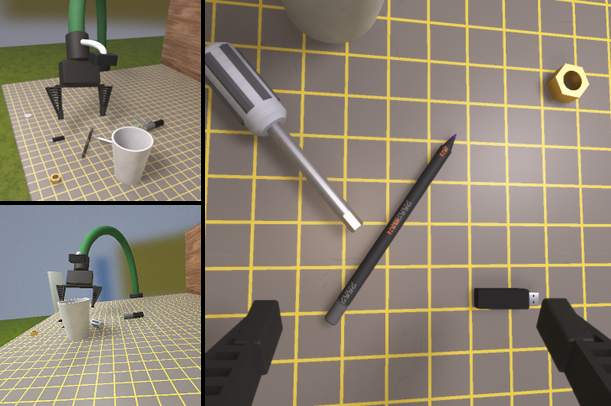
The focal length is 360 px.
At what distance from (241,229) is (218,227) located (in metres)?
0.012

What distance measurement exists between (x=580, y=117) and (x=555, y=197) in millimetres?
55

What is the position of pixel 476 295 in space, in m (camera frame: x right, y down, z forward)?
(0.038, 0.052, 0.204)

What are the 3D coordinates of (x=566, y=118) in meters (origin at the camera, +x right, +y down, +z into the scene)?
(0.099, -0.053, 0.228)

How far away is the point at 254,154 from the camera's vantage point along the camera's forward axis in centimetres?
18.8

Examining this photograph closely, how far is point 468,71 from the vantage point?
0.712ft

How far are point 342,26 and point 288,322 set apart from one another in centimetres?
15.7

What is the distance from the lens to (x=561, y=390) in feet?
0.699

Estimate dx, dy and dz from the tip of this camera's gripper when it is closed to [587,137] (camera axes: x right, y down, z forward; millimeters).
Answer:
(112, -87, 85)

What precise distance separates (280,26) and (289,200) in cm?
9.8

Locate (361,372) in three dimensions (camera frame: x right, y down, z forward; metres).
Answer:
(-0.025, 0.091, 0.191)

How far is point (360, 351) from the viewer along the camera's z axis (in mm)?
191

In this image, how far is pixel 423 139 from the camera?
0.208 metres

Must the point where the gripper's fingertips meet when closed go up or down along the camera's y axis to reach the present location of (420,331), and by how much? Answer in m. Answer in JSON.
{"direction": "down", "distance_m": 0.027}

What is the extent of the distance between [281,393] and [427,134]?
0.160 meters

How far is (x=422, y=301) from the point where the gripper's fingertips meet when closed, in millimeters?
56

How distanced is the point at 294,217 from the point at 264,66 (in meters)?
0.085

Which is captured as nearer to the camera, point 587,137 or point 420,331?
point 420,331

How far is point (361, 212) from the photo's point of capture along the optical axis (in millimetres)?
197

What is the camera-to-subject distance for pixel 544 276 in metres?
0.216

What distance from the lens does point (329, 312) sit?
0.184m

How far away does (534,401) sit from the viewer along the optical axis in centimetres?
20.9
